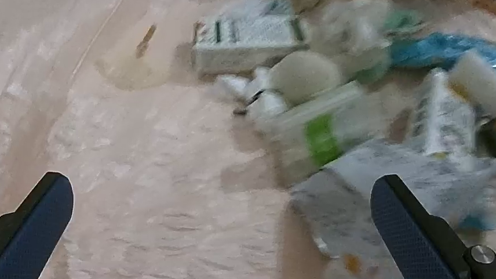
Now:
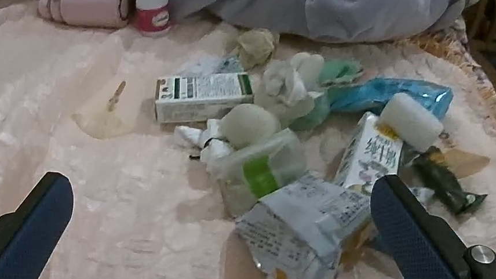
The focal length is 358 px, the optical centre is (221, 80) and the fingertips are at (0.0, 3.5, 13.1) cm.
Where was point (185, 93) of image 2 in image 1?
[227, 38]
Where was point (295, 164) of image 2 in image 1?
[360, 124]
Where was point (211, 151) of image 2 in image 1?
[261, 106]
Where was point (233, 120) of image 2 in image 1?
[288, 70]
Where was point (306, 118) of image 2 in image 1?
[368, 71]
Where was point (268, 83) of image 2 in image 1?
[327, 28]
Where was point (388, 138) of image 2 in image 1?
[461, 100]
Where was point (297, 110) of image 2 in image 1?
[362, 61]
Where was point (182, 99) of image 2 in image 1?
[225, 44]
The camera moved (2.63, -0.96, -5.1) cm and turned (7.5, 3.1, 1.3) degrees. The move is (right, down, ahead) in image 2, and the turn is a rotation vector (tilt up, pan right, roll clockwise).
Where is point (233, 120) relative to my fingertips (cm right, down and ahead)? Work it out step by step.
In image 1: (288, 70)
Lens distortion: small
With the camera's turn undone = (288, 70) rotated by (-7.5, -3.1, -1.3) degrees = (269, 116)
Parallax in x = 269 - 233 = 36 px
Pixels from centre = 269 - 221 = 48 px
Depth = (focal length × move right - pixels from centre × move ahead) / parallax = (358 × 2.63 - 48 × (-5.1)) / 36 = (941.54 - (-244.8)) / 36 = 1186.34 / 36 = 33.0 cm
Right of the camera = (x - centre x) × depth / focal length = (233 - 221) × 33.0 / 358 = 1.1 cm
Down from the camera = (y - centre y) × depth / focal length = (120 - 80) × 33.0 / 358 = 3.7 cm
From the fingertips = (right, down, depth) - fingertips = (1.1, 3.7, 33.0) - (0.0, 3.5, 13.1) = (1.1, 0.2, 19.9) cm
Between the fingers? no
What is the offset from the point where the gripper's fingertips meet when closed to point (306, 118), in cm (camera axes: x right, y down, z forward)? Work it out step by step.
In image 1: (368, 71)
Lens distortion: too large to triangulate
Estimated depth ≈ 35.3 cm
Right of the camera ≈ 8.6 cm
Down from the camera ≈ 3.8 cm
From the fingertips = (right, down, depth) - fingertips = (8.6, 3.8, 35.3) - (0.0, 3.5, 13.1) = (8.6, 0.3, 22.2) cm
Between the fingers? no
